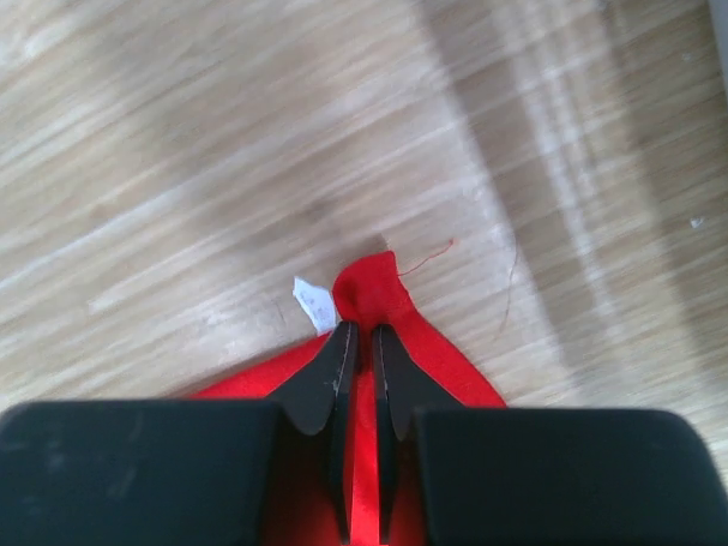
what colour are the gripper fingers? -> The gripper fingers are black.
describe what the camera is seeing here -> Two dark gripper fingers are pinching a piece of red fabric with a small white tag next to it, over a light wood-look surface.
The white label near (313, 303) is how far from the spot near (374, 289)? -> Estimated: 0.8 in.
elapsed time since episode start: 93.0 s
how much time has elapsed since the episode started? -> 93.0 s have elapsed since the episode started.
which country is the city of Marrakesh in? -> Morocco
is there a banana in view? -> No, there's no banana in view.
